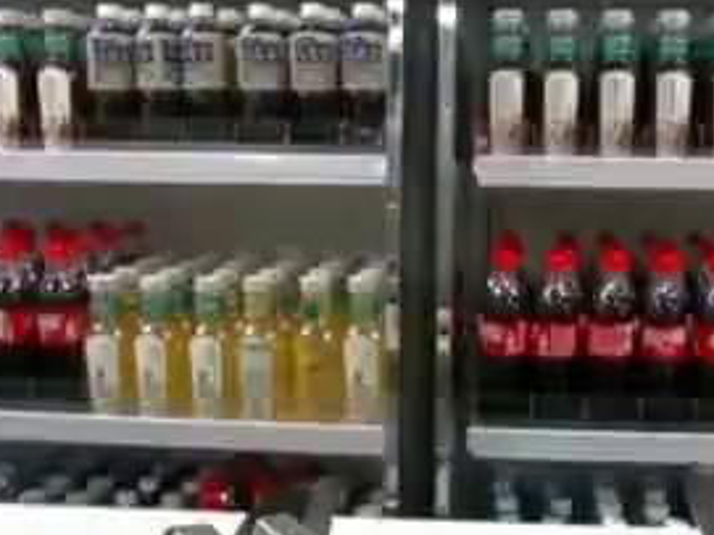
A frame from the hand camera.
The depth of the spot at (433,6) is 106 centimeters.
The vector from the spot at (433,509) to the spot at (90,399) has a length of 52 centimeters.
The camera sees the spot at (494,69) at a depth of 117 centimeters.
